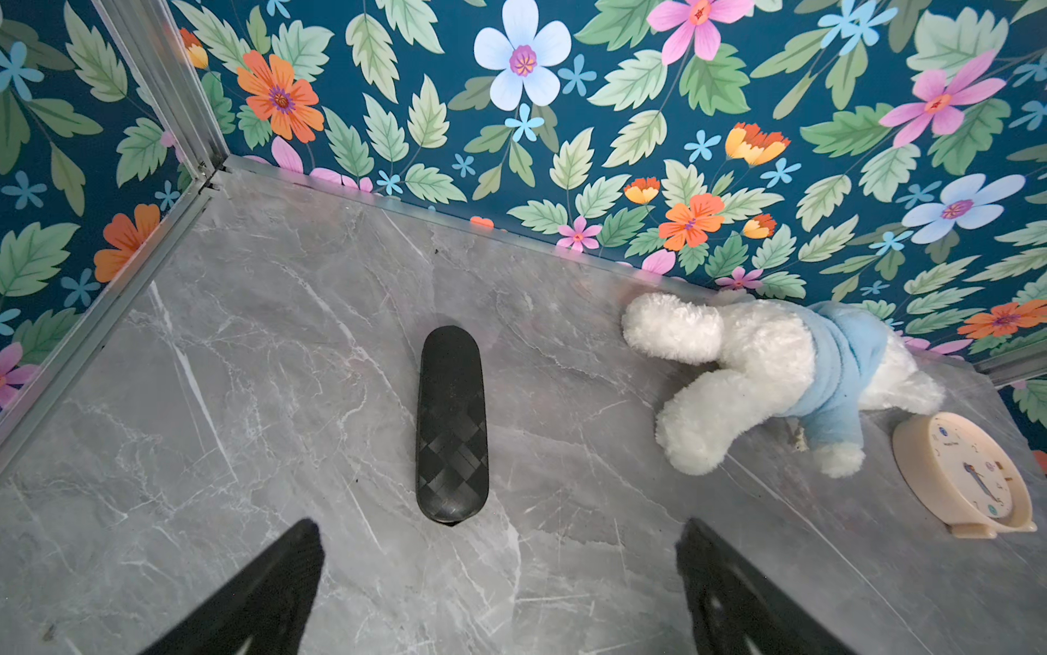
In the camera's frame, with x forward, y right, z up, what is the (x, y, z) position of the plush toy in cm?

(35.2, 26.6, -3.6)

